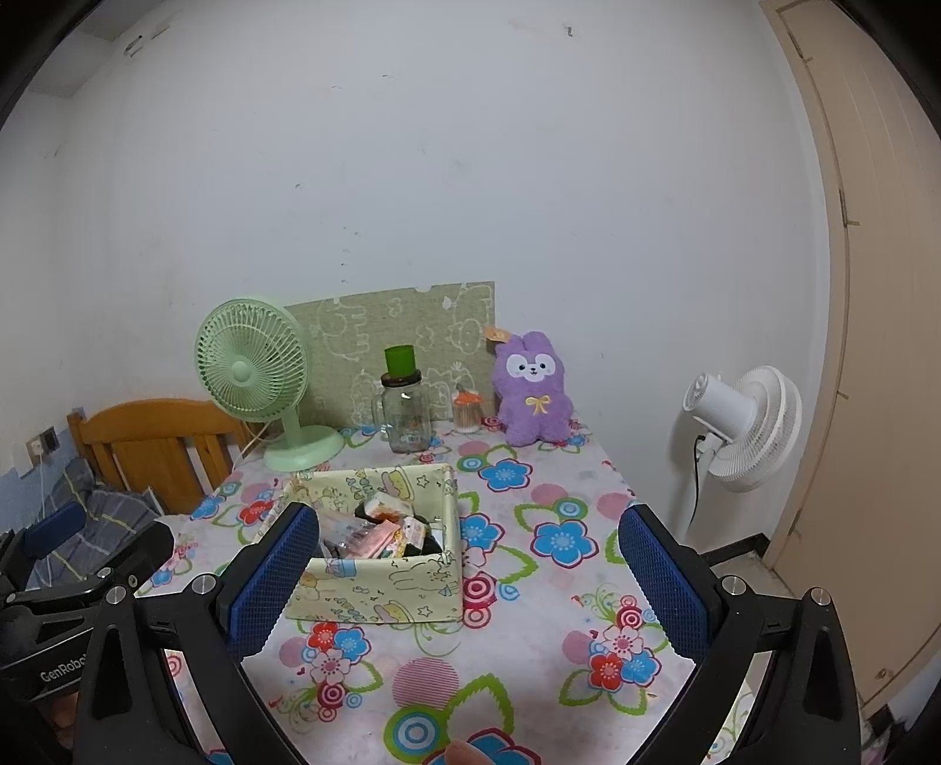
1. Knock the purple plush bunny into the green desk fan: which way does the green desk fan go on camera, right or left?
left
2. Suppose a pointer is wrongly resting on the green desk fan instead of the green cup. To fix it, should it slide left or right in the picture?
right
